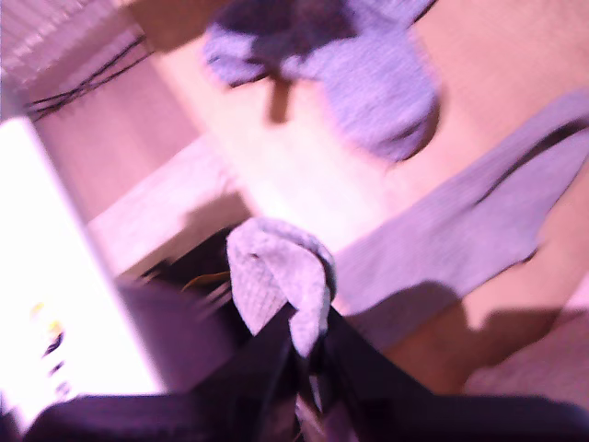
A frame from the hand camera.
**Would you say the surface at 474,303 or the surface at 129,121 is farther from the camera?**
the surface at 129,121

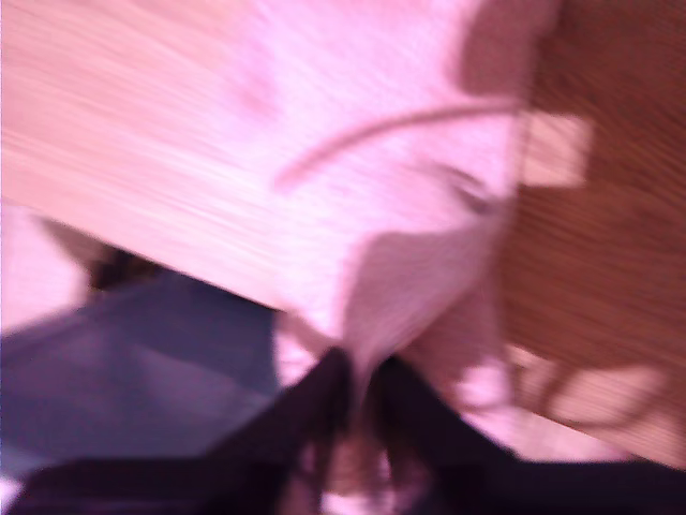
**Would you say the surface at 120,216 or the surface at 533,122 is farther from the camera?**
the surface at 120,216

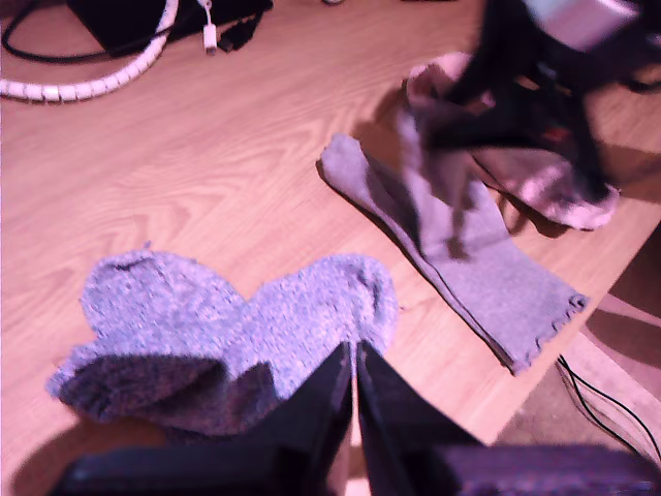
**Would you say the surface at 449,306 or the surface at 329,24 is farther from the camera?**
the surface at 329,24

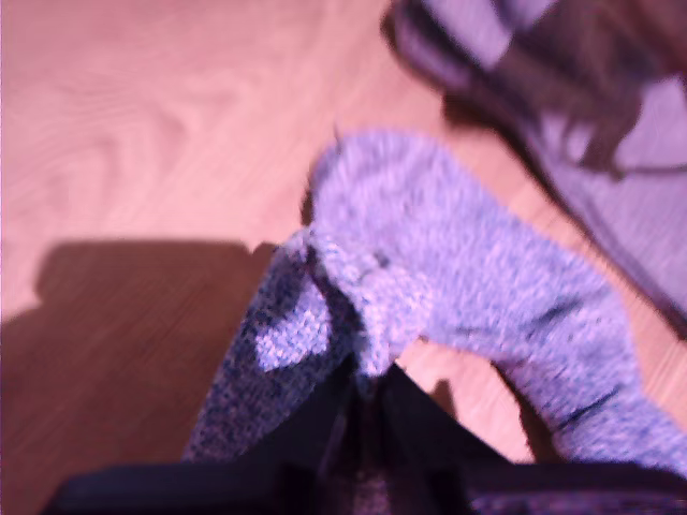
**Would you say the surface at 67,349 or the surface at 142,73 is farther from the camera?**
the surface at 142,73

